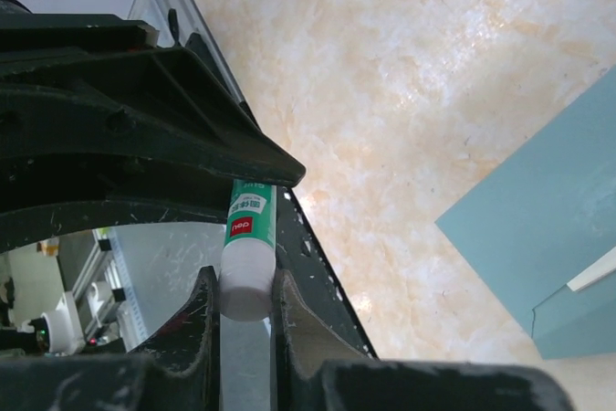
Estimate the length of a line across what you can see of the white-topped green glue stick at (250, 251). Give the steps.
Physical size ≈ 1.8 cm
Edges: (224, 249), (274, 254)
Size in the image = √((274 - 224)² + (254 - 249)²) = 50 px
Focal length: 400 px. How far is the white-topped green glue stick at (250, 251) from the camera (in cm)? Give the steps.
Distance from the camera = focal length · physical size / size in the image = 400 · 1.8 / 50 = 14.4 cm
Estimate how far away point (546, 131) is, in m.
0.268
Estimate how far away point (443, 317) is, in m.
0.332
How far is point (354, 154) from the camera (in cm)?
38.7
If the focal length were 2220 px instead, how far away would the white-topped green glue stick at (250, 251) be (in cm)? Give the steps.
Distance from the camera = focal length · physical size / size in the image = 2220 · 1.8 / 50 = 79.9 cm
